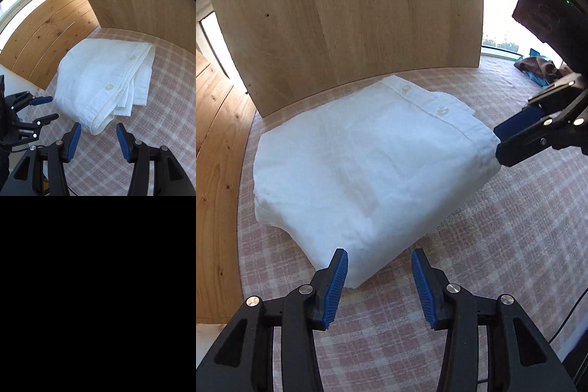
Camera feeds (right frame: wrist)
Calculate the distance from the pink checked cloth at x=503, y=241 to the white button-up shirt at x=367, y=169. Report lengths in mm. Approx. 164 mm
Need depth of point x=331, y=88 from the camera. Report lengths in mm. Approx. 304 mm
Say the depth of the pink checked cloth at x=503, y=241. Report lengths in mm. Approx. 175 mm
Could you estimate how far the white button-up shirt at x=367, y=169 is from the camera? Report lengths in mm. Approx. 160 mm
